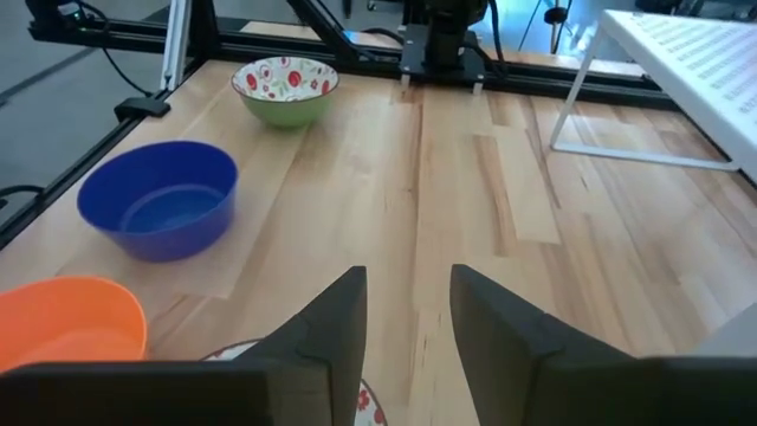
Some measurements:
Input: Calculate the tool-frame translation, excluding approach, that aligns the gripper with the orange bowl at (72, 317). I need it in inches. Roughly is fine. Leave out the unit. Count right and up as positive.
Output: -8, -4
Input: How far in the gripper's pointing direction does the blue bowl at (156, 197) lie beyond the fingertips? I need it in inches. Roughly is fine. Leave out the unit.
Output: 10
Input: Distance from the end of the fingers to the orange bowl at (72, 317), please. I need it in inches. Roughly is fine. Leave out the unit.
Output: 10
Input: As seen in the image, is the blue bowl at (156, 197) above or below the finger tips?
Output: above
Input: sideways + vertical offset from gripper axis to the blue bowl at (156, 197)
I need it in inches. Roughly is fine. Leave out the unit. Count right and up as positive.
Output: -9, -2
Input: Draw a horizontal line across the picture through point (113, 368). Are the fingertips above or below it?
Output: above
